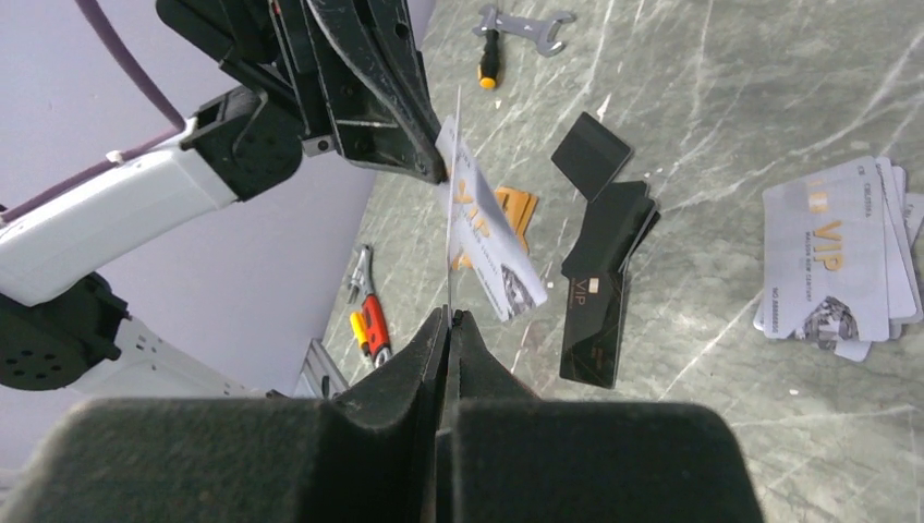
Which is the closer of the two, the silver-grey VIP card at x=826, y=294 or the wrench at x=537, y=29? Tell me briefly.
The silver-grey VIP card is the nearer one.

